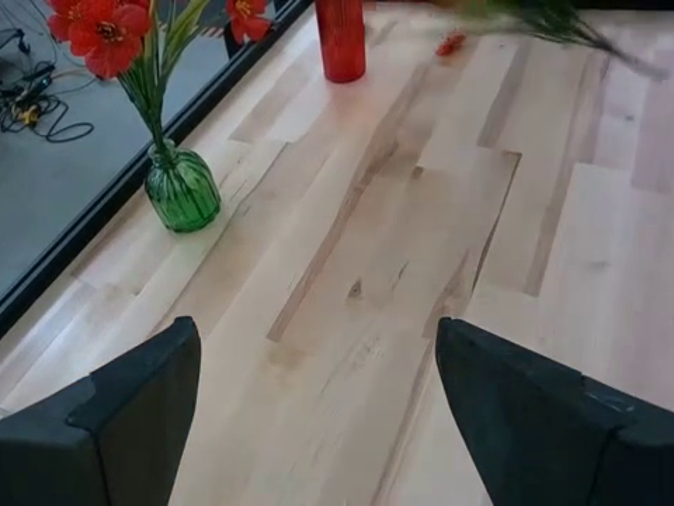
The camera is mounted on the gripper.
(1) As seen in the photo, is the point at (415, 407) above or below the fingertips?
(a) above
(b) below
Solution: (b)
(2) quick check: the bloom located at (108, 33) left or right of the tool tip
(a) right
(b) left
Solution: (b)
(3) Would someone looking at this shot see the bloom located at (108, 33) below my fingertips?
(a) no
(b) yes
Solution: (a)
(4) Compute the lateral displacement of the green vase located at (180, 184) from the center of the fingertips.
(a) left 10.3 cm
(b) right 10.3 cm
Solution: (a)
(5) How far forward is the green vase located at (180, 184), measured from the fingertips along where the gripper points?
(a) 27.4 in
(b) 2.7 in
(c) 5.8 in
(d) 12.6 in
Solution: (d)
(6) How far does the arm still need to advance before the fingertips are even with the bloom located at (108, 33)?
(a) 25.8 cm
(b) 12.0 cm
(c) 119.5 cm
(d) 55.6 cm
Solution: (b)
